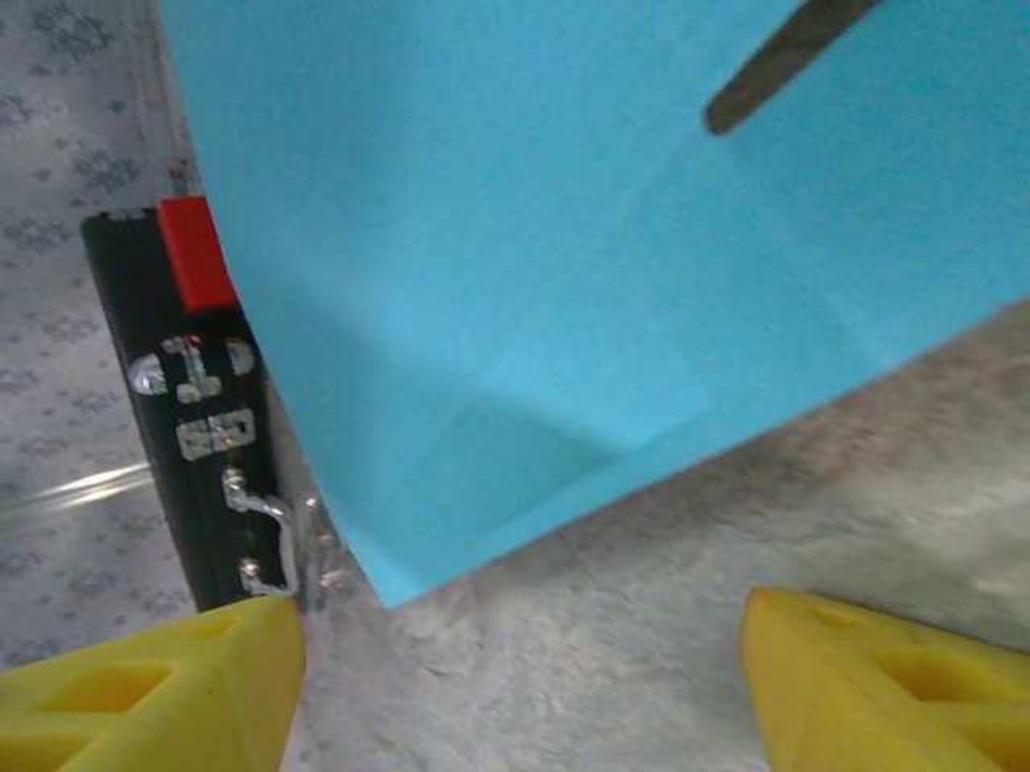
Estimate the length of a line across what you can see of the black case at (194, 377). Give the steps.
True span ≈ 27.2 cm
Edges: (144, 209), (252, 570)
Apparent span = sqrt((252 - 144)^2 + (570 - 209)^2) = 377 px
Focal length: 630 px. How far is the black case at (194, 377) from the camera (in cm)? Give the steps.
Distance = focal length * true span / apparent span = 630 * 27.2 / 377 = 45.5 cm
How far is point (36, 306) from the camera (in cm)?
60.8
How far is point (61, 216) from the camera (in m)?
0.562
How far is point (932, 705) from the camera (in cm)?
6.1
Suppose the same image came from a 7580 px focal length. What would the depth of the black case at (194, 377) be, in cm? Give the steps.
Distance = focal length * true span / apparent span = 7580 * 27.2 / 377 = 546.9 cm
